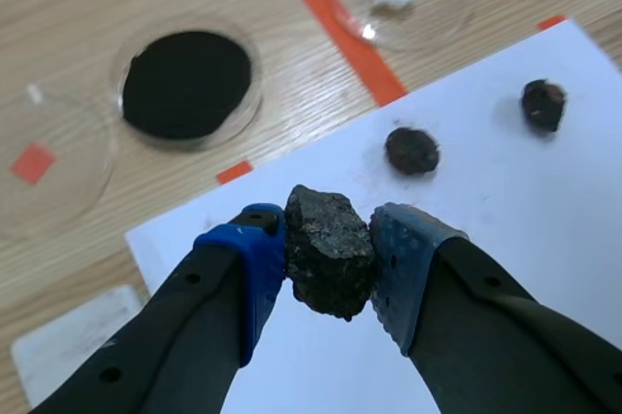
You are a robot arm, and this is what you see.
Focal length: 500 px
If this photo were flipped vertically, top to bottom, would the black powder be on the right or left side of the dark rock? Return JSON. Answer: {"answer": "left"}
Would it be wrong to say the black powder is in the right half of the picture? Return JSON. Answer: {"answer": "yes"}
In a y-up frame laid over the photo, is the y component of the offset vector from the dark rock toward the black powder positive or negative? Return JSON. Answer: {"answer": "positive"}
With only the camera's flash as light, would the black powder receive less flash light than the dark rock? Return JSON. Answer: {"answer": "yes"}
